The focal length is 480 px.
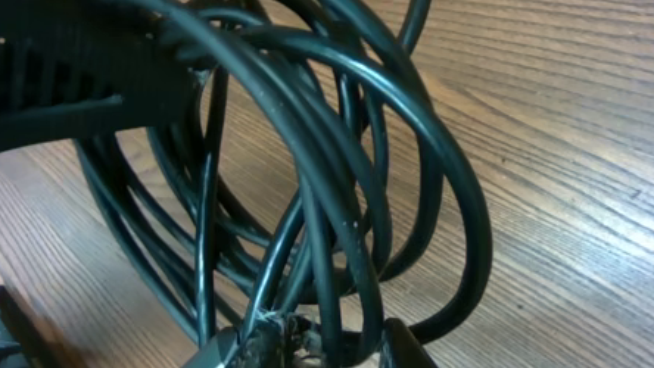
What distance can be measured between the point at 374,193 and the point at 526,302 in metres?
0.20

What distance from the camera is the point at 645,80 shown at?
259mm

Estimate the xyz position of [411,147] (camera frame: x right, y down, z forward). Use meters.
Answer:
(0.058, -0.025, 0.322)

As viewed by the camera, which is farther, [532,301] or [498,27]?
[498,27]

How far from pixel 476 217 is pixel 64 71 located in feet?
0.30

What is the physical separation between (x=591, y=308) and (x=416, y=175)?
4.97 inches

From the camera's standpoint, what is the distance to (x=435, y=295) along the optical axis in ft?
0.97

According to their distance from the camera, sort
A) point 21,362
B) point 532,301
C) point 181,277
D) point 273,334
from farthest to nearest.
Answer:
point 21,362 > point 532,301 > point 181,277 > point 273,334

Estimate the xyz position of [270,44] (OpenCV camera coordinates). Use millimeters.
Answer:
(-12, -29, 98)

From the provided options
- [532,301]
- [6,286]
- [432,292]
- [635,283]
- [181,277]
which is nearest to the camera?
[181,277]

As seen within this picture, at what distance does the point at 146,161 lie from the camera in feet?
1.47

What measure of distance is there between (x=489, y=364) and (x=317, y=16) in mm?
240

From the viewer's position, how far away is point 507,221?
0.28 m

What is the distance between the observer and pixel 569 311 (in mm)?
257

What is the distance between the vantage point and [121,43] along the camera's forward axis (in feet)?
0.32

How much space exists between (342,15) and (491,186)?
0.22 metres

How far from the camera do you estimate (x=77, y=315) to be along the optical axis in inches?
17.85

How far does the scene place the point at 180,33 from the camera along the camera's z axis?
10.4cm

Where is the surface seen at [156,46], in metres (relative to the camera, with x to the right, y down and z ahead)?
(-0.037, -0.030, 0.104)

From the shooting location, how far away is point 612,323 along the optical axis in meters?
0.25

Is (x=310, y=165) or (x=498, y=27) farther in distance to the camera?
(x=498, y=27)

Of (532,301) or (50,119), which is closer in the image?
(50,119)
